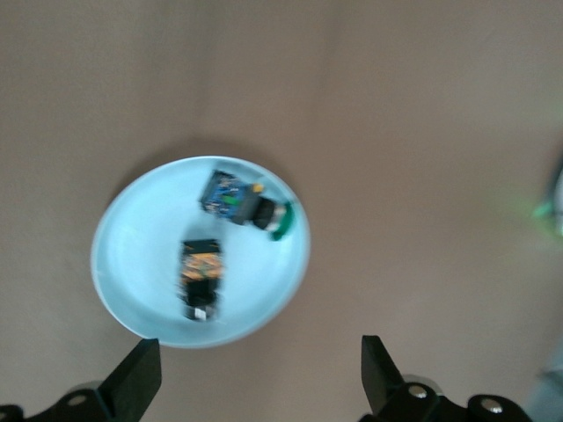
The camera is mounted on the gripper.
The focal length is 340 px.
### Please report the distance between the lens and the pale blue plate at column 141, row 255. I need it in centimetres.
Approximately 29.6 cm.

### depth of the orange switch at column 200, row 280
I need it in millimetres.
The orange switch at column 200, row 280 sits about 292 mm away.

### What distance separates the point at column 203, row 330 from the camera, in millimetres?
The point at column 203, row 330 sits about 339 mm away.

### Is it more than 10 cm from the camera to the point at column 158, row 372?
yes

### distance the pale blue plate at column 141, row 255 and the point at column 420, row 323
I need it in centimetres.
Roughly 37.6 cm.

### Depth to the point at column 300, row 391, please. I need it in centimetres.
42.9 cm or so.

